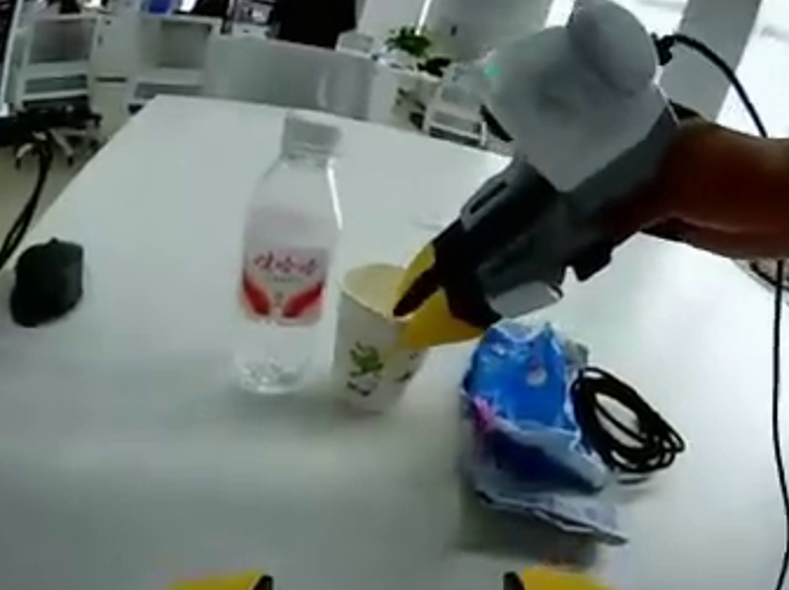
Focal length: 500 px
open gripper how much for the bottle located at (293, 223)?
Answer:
4.6 cm
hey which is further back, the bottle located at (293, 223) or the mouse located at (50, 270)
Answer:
The mouse
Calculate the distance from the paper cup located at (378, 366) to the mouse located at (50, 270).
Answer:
25.4 cm
